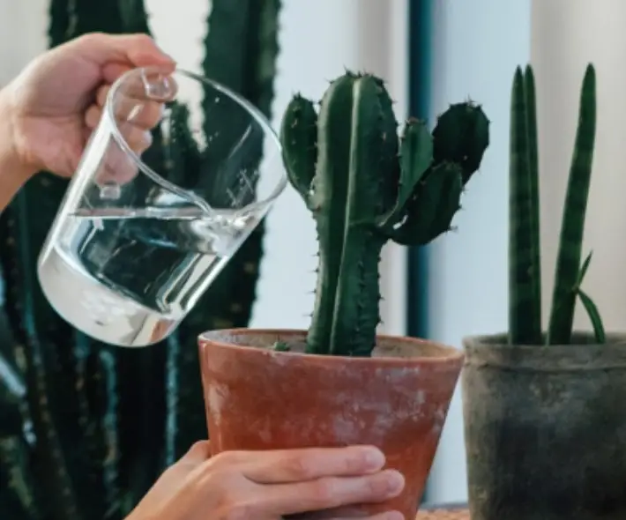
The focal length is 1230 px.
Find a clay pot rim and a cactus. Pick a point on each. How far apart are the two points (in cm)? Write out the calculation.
Clay pot rim: at (422, 359), depth ≈ 60.5 cm
Cactus: at (371, 193), depth ≈ 61.4 cm
Gap across the image ≈ 8.6 cm
Depth gap = 61.4 − 60.5 = 0.9 cm
Straight-line distance = √(gap across the image² + depth gap²) = √(8.6² + 0.9²) = 8.6 cm
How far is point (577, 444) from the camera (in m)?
0.68
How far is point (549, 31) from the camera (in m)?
0.90
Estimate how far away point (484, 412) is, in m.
0.71
